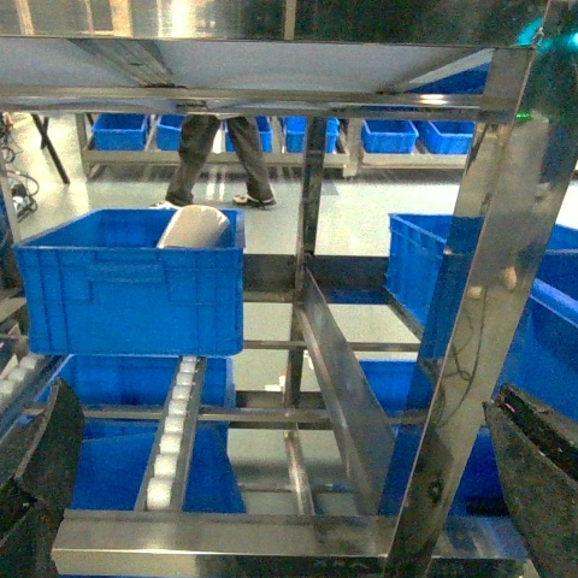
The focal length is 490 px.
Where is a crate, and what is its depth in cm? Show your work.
Location: (107, 294)
Edge pixels: (24, 282), (242, 282)
Span in the image = 242 - 24 = 218 px
Physical span ≈ 30.1 cm
Depth = focal length × physical span / span in the image = 490 × 30.1 / 218 = 67.7 cm
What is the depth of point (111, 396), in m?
1.244
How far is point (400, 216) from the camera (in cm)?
103.3
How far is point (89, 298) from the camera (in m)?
0.674
